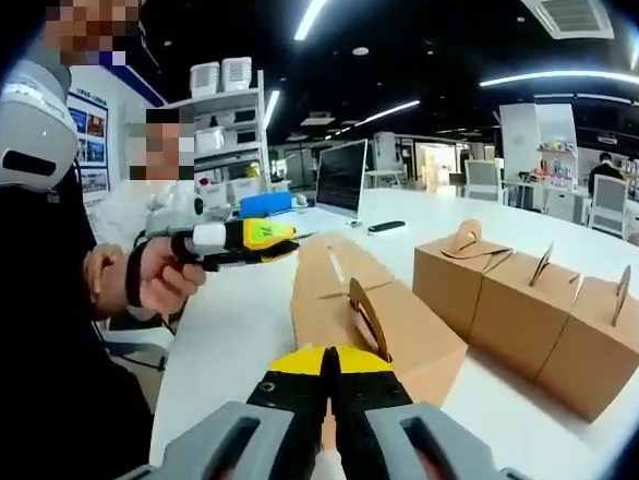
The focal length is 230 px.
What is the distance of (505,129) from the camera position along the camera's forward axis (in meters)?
3.295

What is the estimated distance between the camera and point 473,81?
2644mm

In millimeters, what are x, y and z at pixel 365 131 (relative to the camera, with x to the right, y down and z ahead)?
(1162, -2775, 5333)

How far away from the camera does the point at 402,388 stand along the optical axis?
0.227 feet

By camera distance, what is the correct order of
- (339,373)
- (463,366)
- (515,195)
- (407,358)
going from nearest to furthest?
(339,373)
(407,358)
(463,366)
(515,195)

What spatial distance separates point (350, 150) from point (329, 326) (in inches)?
26.91

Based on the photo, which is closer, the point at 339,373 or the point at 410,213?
the point at 339,373

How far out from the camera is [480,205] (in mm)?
832

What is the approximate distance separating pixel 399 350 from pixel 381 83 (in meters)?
4.590

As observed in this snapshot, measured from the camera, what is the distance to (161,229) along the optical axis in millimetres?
215

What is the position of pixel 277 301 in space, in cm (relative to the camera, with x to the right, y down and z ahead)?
(-6.3, 9.2, 33.3)

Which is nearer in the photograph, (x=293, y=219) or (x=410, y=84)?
(x=293, y=219)

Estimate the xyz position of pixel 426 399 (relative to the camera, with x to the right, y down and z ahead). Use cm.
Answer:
(6.6, 10.1, 10.7)

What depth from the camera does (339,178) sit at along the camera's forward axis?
78.7 cm

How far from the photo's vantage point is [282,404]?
2.47 inches

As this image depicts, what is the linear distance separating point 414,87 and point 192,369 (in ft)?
15.990

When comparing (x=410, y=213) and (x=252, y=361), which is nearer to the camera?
(x=252, y=361)

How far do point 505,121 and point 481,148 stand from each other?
108.2 cm

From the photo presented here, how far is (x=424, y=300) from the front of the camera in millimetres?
254

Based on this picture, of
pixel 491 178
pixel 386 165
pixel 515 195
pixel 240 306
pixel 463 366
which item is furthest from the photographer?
pixel 386 165

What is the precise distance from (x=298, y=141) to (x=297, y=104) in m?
1.245

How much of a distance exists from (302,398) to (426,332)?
3.43 inches

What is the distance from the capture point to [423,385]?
101 millimetres
